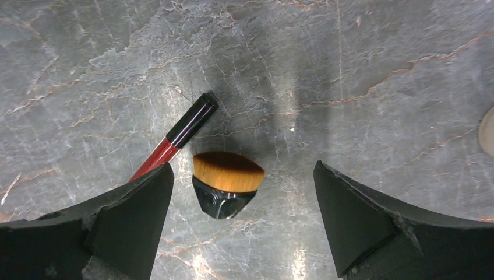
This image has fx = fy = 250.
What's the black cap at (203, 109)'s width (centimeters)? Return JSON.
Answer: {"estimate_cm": 1.3}
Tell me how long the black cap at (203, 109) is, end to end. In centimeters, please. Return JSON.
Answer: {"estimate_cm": 4.0}
